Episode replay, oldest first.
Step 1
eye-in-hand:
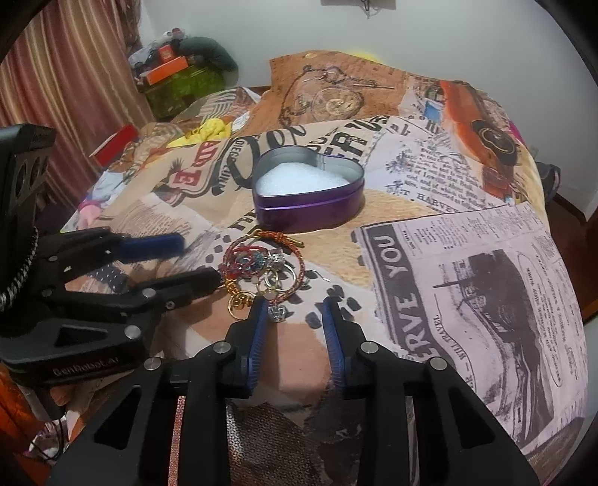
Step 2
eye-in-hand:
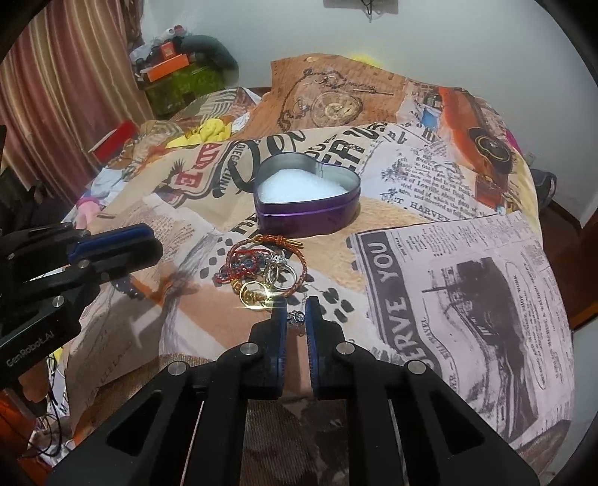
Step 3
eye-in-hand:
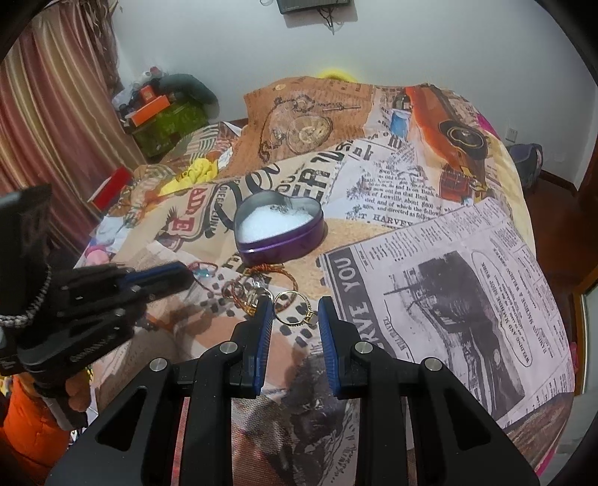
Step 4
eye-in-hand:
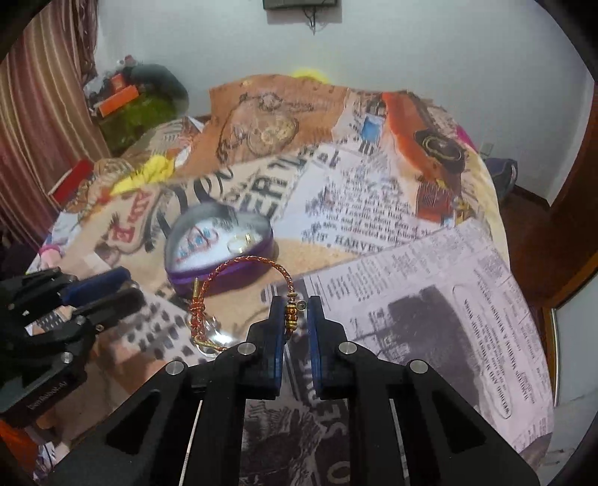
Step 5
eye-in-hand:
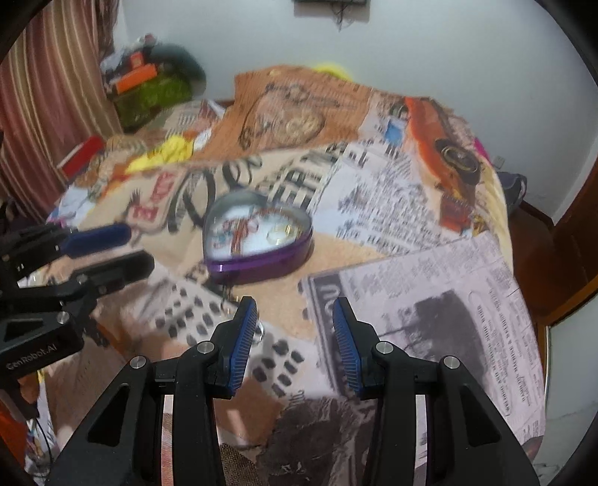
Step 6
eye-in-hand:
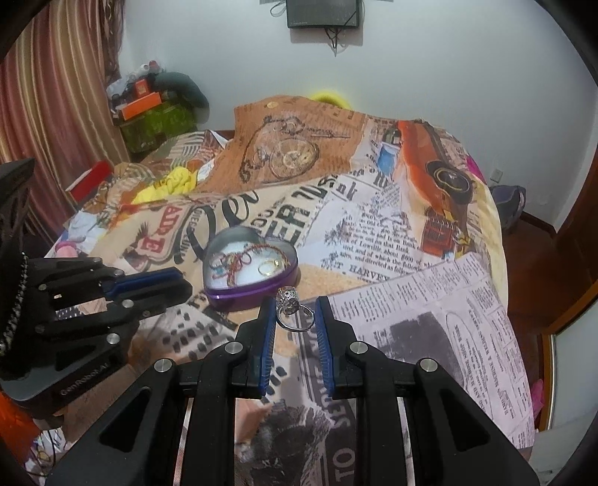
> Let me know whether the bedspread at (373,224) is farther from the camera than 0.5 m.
No
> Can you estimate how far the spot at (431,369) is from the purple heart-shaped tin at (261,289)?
That's roughly 0.168 m.
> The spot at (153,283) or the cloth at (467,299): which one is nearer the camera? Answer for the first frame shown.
Closer: the spot at (153,283)
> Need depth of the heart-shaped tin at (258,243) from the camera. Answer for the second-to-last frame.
I'd say 0.198 m.
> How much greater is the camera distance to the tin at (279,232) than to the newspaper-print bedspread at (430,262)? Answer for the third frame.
The tin at (279,232) is farther by 0.043 m.
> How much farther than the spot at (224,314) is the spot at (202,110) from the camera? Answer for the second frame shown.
My estimate is 0.757 m.
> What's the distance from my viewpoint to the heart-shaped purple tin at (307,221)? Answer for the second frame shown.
0.186 m from the camera.
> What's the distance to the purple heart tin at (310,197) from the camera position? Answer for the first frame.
The depth is 0.164 m.
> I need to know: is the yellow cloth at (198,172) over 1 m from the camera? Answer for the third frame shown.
No
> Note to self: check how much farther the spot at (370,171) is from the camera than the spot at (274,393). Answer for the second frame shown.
0.192 m behind.
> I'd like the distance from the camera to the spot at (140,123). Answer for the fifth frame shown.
Around 1.182 m.
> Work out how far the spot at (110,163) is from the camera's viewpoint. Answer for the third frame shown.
Close to 1.297 m.
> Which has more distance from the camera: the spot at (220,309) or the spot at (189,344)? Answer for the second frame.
The more distant is the spot at (220,309).
